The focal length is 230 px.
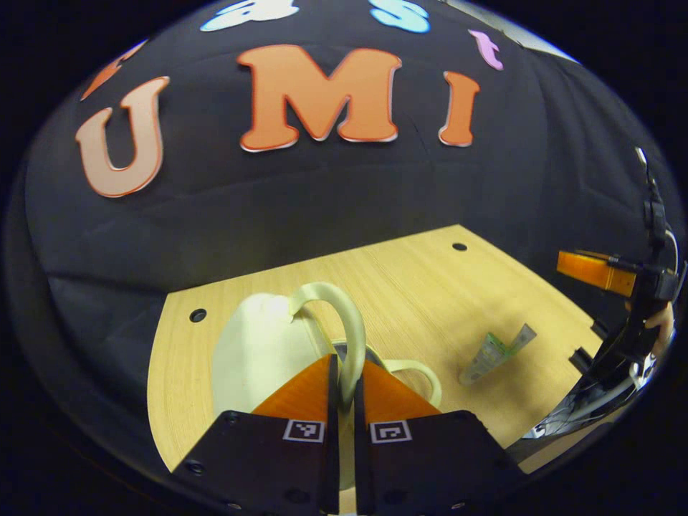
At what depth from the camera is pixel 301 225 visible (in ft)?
2.043

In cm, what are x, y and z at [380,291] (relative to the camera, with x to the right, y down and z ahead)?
(9.7, 10.0, 59.2)

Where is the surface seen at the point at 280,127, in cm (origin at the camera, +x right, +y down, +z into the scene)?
(-13.7, -32.4, 41.0)

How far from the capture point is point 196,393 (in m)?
0.301

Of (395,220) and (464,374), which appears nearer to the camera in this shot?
(464,374)

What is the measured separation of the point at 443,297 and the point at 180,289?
762 mm

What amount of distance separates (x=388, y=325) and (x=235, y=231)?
46.8 centimetres

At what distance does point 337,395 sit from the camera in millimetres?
95

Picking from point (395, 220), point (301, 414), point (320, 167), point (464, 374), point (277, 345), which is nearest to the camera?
point (301, 414)

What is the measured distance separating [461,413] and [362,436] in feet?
0.131

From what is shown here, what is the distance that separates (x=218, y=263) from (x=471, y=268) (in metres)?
0.781

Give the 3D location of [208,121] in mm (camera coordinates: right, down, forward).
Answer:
(-284, -328, 336)

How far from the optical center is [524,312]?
477mm

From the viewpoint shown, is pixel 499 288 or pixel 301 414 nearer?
pixel 301 414

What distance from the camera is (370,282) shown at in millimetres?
626

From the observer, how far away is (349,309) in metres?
0.125

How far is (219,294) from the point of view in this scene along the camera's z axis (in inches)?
22.54

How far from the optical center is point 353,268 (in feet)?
2.240

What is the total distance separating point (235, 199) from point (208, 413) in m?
0.541

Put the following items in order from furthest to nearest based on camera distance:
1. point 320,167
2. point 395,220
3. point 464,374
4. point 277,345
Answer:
point 395,220 → point 320,167 → point 464,374 → point 277,345

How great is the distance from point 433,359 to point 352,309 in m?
0.382

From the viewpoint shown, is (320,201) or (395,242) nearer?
(320,201)

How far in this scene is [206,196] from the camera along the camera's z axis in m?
0.468
